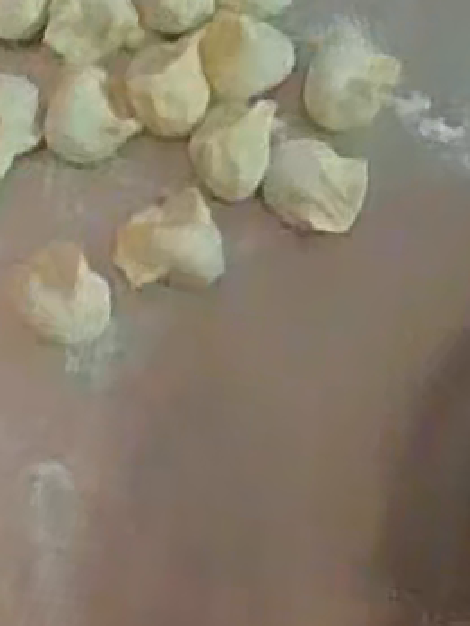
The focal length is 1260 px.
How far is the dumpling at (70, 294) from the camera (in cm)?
47.0
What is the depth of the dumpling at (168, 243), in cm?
47.5
